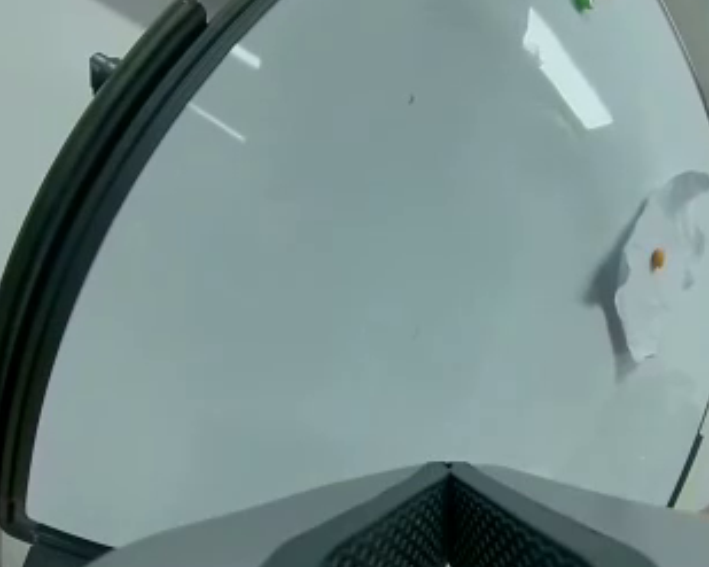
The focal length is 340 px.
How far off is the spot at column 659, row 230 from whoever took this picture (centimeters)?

35.8

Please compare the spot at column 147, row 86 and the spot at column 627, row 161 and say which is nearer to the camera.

spot at column 147, row 86

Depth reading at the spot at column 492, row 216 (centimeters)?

25.7

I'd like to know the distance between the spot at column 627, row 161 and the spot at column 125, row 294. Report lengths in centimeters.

49.4

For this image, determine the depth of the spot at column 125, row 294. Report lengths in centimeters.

18.1

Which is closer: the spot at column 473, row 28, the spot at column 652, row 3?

spot at column 473, row 28

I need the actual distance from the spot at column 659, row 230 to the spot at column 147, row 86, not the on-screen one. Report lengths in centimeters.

56.5

